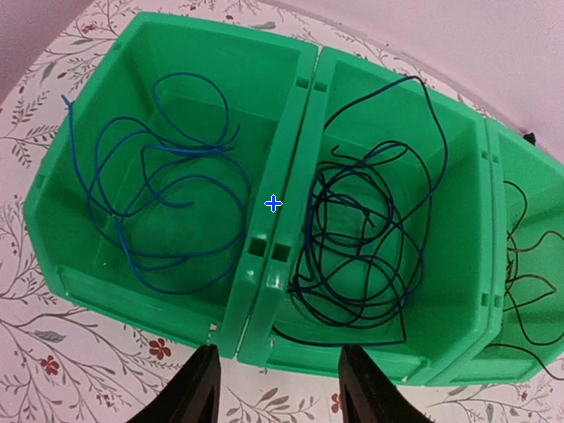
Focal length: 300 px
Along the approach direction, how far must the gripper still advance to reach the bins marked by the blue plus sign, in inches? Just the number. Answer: 2.1
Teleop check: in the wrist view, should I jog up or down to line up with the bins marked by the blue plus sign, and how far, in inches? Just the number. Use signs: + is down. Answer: -1.4
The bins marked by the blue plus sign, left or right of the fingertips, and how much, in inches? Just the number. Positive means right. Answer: -0.1
